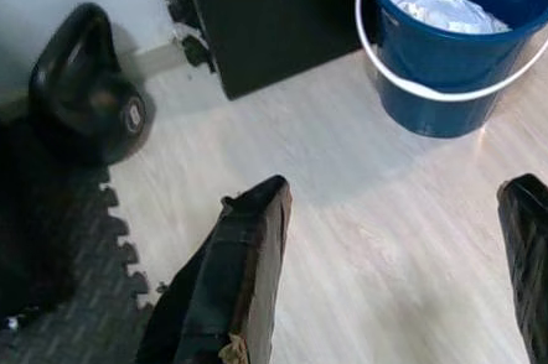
**Turned upside down by a half turn, would the image show the black kettlebell in its right half?**
Yes.

**If the gripper is at the image centre, which way, right or left, must it move in the image to reach the bucket at (468,16)?**
Right.

